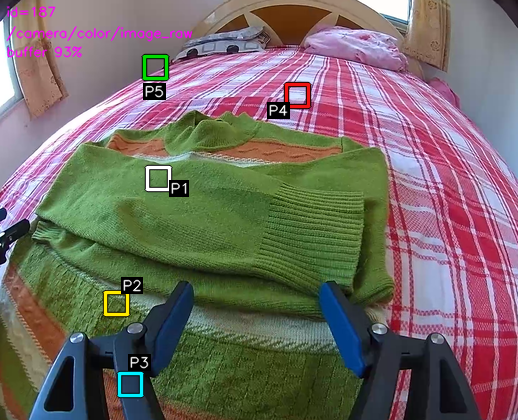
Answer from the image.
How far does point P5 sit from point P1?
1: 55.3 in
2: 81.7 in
2: 81.7 in
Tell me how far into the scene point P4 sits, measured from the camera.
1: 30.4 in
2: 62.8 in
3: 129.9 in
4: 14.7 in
4: 14.7 in
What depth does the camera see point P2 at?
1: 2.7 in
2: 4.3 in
2: 4.3 in
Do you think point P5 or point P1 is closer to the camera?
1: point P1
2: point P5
1: point P1
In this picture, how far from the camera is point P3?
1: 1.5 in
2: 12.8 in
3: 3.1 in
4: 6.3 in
1: 1.5 in
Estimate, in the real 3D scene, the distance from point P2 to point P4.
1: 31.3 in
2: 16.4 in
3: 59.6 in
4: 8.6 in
2: 16.4 in
